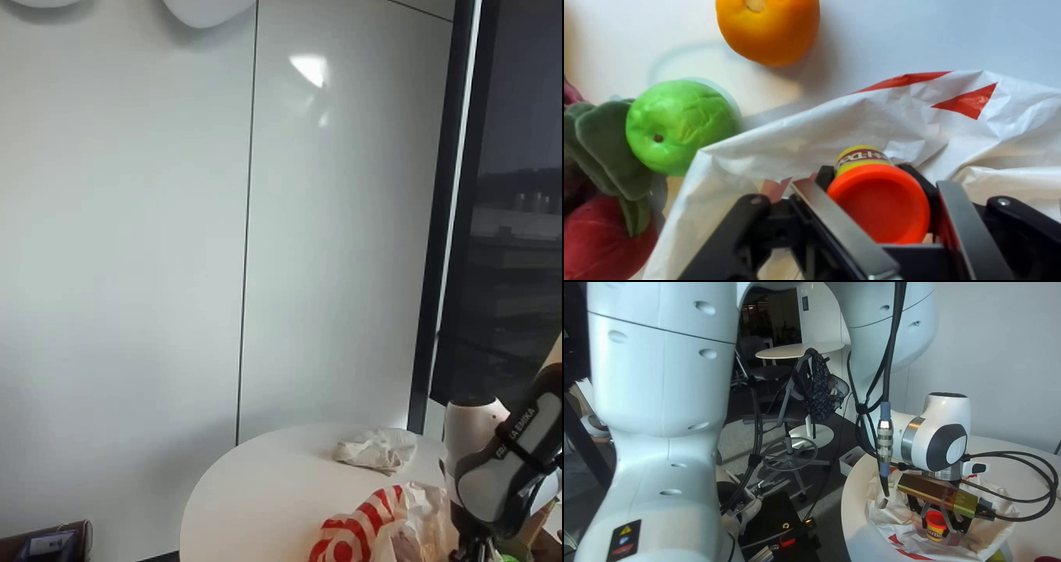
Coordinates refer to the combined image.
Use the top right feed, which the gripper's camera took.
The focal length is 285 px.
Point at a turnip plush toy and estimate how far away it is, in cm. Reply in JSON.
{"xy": [606, 237], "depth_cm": 24.2}
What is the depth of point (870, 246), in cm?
8.2
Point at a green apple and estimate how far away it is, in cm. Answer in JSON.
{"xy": [680, 124], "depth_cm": 20.2}
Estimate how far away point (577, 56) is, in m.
0.270
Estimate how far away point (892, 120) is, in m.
0.208
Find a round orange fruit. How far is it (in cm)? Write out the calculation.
Position in the image: (773, 30)
Opposite edges: (721, 33), (817, 33)
Size in the image = 817 - 721 = 96 px
Physical size ~ 7.0 cm
Distance = focal length * physical size / size in the image = 285 * 7.0 / 96 = 20.8 cm
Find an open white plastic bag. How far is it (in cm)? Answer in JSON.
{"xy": [805, 136], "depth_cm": 19.2}
